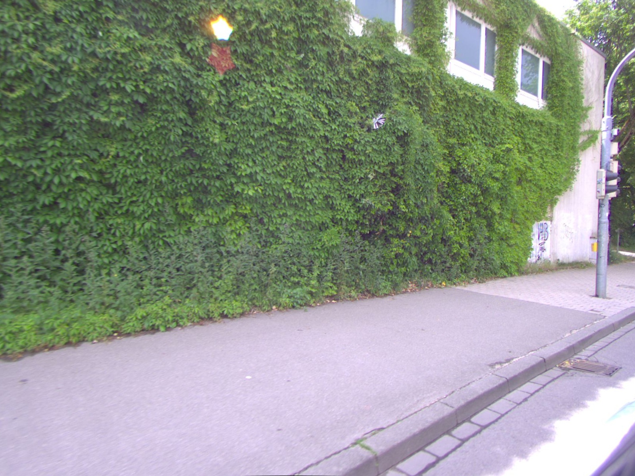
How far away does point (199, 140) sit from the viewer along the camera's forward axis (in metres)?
5.85

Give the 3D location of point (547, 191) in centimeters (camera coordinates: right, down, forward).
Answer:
(764, -149, 1363)

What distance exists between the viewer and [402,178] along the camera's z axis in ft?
27.4

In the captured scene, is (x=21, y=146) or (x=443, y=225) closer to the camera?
(x=21, y=146)

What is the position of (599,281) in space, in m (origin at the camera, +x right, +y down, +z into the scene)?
(7.68, 1.14, 11.27)

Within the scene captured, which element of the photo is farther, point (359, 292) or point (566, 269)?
point (566, 269)

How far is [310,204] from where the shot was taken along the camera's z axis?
7253mm

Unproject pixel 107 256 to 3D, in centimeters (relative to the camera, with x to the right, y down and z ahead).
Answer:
(-279, 23, 507)

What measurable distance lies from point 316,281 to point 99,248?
336 cm

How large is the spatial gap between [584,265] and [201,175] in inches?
612

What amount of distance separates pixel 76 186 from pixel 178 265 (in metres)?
1.65

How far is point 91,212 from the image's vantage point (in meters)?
4.89

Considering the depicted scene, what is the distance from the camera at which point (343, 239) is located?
297 inches

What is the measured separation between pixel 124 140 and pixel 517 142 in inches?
407

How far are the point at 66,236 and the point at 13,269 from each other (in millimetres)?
663

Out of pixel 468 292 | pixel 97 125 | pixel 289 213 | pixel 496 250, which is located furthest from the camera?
pixel 496 250

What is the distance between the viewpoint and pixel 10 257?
4403 mm

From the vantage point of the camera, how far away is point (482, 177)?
10.6m

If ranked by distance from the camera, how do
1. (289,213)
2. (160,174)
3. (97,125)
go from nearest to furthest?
(97,125), (160,174), (289,213)

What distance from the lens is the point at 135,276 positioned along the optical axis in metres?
5.22

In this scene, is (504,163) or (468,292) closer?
(468,292)

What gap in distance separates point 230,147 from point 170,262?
201cm

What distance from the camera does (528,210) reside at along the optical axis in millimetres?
12741
